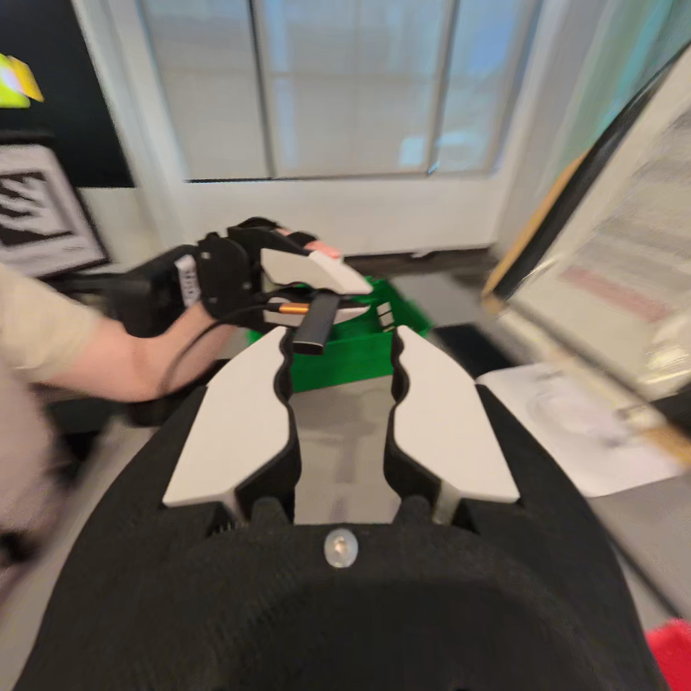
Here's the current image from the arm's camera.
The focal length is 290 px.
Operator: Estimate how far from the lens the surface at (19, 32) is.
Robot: 88.4cm.
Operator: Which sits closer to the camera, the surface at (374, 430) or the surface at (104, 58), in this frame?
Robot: The surface at (374, 430).
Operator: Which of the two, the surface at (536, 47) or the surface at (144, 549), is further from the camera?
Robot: The surface at (536, 47).
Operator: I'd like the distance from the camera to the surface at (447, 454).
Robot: 7.1cm.
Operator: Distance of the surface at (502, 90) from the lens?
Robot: 261.9cm.
